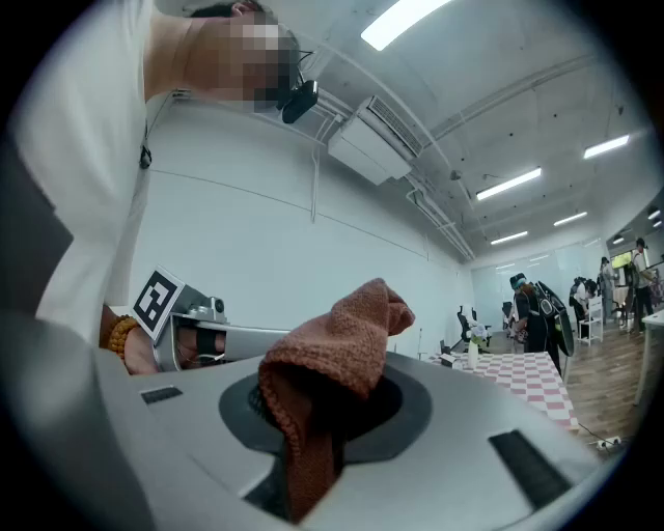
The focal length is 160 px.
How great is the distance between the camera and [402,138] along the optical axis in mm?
1346

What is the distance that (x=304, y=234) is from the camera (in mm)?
1443

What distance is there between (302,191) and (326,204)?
11.66 inches

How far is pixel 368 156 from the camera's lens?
1.578 metres

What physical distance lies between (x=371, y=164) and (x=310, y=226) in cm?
110.6

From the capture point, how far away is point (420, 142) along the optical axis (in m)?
1.418

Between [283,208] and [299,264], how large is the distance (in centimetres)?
54.7

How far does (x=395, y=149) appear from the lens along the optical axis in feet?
4.945

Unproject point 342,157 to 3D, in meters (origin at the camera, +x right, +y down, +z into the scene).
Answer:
(0.114, -1.240, 1.612)

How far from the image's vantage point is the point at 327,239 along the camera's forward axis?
1.574m

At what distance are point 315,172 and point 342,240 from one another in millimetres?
852

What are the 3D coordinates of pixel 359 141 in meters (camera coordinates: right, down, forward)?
(0.282, -1.305, 1.410)

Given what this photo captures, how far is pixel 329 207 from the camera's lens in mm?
1674

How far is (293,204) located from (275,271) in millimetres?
672

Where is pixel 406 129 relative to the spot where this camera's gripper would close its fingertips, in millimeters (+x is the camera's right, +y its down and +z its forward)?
(797, -1509, 1182)

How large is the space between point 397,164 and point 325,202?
1035 mm

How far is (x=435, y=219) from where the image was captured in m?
2.586

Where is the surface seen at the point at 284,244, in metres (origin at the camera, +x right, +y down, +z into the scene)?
(-0.419, -0.169, 1.320)

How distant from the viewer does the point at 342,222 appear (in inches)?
68.54

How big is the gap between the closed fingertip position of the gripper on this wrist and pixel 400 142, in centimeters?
206.6
